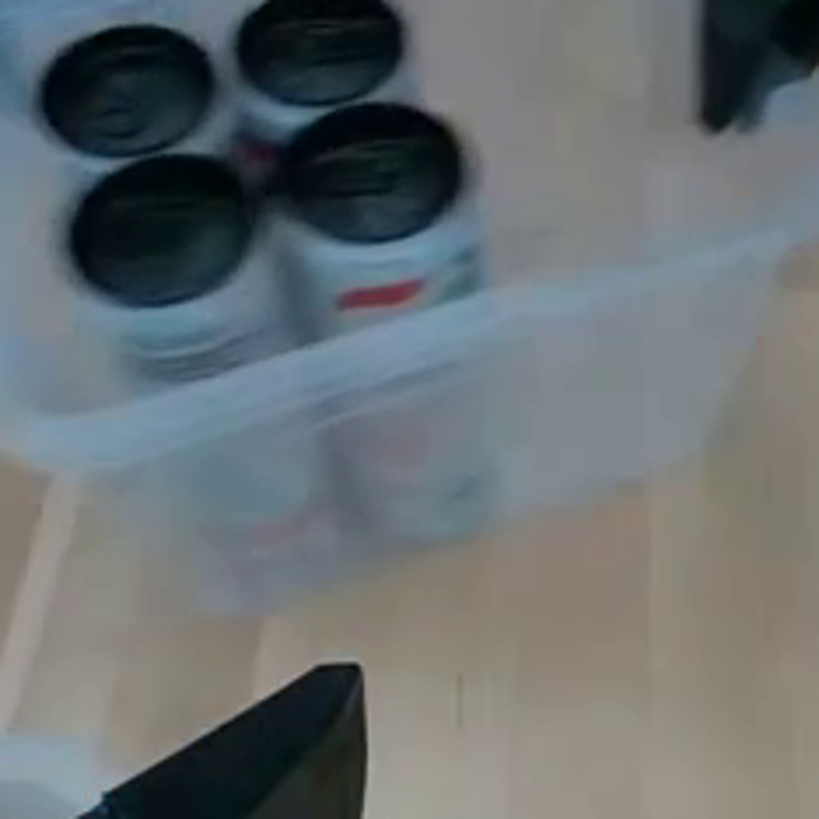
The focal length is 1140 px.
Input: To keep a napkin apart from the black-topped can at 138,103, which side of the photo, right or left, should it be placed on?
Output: right
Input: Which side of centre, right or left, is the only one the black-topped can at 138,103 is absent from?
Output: right
